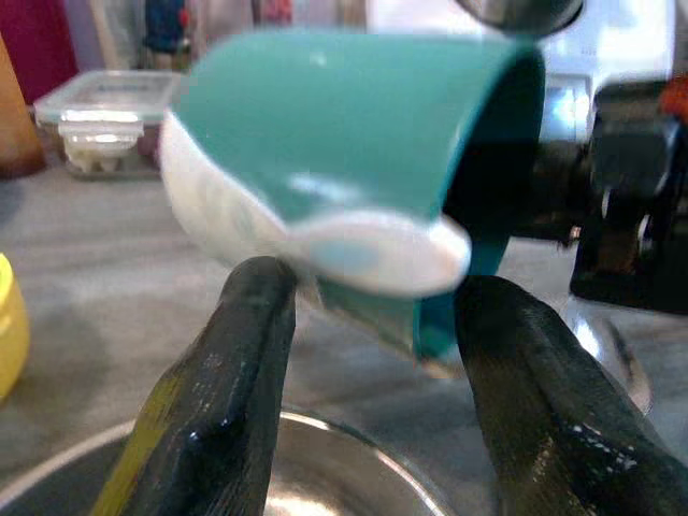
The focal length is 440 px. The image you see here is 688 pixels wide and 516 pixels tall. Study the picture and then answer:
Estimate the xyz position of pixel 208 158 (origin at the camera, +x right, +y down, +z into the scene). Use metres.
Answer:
(-0.035, -0.025, 0.108)

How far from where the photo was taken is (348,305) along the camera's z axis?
0.317 feet

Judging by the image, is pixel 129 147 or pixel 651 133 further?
pixel 129 147

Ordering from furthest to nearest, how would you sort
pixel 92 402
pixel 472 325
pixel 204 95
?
1. pixel 92 402
2. pixel 204 95
3. pixel 472 325

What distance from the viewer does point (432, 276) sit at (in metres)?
0.074

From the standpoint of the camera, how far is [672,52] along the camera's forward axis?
416 mm

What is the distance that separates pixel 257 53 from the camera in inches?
4.28

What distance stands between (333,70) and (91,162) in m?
0.327

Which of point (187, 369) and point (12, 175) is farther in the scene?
point (12, 175)

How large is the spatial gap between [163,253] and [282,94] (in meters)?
0.221

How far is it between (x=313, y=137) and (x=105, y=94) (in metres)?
0.365

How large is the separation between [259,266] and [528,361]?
55 millimetres

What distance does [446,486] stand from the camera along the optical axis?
168mm

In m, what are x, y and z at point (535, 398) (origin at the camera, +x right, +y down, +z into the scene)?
(0.027, 0.020, 0.062)

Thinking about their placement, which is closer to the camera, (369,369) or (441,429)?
(441,429)

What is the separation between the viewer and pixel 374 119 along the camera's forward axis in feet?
0.278

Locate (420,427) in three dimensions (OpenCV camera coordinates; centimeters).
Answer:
(3.3, 7.4, 19.1)

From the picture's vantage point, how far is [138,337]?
0.225 m

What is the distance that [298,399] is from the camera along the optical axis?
19.8 centimetres

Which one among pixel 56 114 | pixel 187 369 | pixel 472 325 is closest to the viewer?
pixel 187 369

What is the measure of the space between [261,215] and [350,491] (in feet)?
0.348

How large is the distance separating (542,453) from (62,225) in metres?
0.343

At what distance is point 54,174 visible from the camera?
1.225 ft
